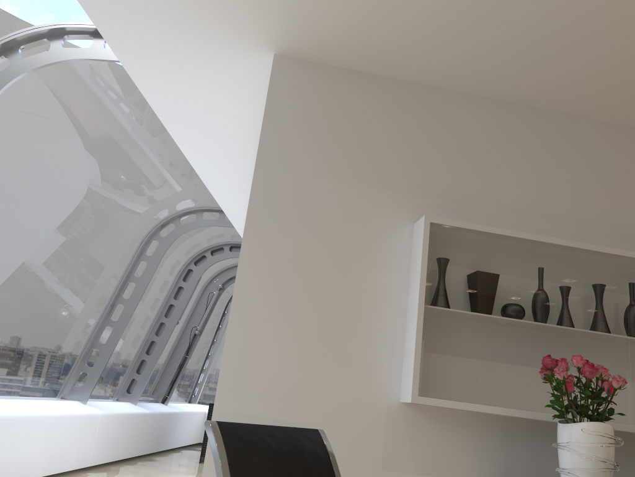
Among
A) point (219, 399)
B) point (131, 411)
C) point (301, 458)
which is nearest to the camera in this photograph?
point (301, 458)

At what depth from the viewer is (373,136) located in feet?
10.1

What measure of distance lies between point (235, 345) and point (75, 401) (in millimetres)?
4632

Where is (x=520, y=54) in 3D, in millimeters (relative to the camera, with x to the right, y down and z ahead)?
(1049, -950, 2841)

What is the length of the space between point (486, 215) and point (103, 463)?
5699mm

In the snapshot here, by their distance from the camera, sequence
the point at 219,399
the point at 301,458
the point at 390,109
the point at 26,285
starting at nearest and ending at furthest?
the point at 301,458, the point at 219,399, the point at 390,109, the point at 26,285

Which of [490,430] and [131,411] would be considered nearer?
[490,430]

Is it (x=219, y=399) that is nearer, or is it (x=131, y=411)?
(x=219, y=399)

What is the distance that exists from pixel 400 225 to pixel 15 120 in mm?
3157

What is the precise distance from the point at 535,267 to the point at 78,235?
4.51 meters

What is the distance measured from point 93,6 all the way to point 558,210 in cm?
277

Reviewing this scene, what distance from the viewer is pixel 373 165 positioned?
302 cm

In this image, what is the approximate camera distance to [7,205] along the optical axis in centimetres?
451

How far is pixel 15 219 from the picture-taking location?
4.67 m

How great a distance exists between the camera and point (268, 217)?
9.33 ft

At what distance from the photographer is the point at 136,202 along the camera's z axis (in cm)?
624

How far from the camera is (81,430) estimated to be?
235 inches

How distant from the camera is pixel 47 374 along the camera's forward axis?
236 inches

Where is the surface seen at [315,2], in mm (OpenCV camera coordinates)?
(-11, -1141, 2666)

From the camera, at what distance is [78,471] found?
614 cm

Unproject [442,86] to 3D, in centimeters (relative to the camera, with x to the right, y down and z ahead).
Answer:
(73, -89, 320)

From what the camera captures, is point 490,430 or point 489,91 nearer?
point 490,430

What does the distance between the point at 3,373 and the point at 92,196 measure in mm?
1891
